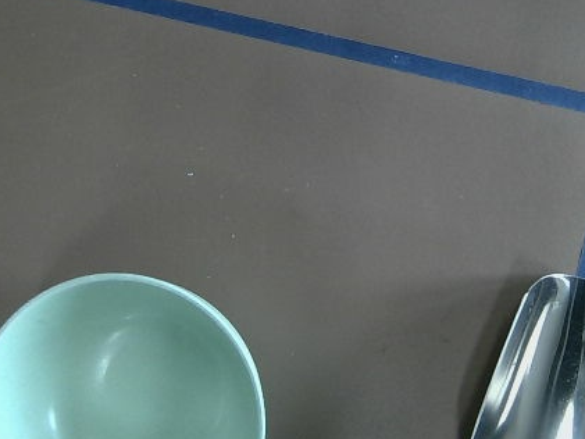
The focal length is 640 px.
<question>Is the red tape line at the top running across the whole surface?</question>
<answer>The tape is blue, not red.</answer>
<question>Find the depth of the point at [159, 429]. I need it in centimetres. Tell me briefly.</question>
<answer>Relative to the camera, the point at [159, 429] sits at a depth of 35.2 centimetres.</answer>
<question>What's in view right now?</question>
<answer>A pale green bowl, a shiny metal object and strips of blue tape on a dark surface.</answer>
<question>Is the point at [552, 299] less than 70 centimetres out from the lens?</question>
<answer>Yes.</answer>
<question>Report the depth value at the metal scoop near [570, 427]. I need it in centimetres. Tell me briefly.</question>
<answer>The camera is separated from the metal scoop near [570, 427] by 30.8 centimetres.</answer>
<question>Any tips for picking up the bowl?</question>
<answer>Grip it gently by the rim and keep it level in case it tips.</answer>
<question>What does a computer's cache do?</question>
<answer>It keeps frequently used data close at hand so it can be accessed faster.</answer>
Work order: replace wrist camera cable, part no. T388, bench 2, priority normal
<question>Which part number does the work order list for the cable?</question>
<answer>The work order lists part number T388.</answer>
